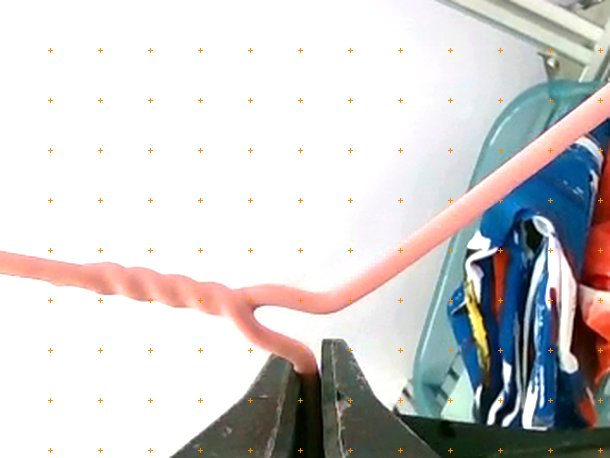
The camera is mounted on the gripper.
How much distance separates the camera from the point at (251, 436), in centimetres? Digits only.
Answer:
8.9
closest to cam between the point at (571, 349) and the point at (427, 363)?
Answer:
point at (571, 349)
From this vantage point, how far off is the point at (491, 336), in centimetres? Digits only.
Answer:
49.4
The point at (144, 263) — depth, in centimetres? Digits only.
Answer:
69.5
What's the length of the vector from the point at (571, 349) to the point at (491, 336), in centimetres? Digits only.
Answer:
5.9
